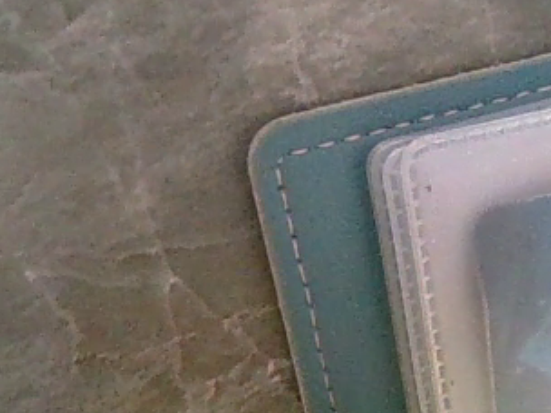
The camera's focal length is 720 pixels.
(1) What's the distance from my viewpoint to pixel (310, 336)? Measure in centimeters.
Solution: 8.8 cm.
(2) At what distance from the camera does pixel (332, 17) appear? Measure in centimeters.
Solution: 8.1 cm.
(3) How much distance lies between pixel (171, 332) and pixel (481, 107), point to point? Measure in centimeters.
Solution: 4.6 cm.
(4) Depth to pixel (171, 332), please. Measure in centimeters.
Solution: 8.4 cm.
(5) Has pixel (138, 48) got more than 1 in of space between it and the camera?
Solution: Yes.
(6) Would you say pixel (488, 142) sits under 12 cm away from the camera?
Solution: Yes.
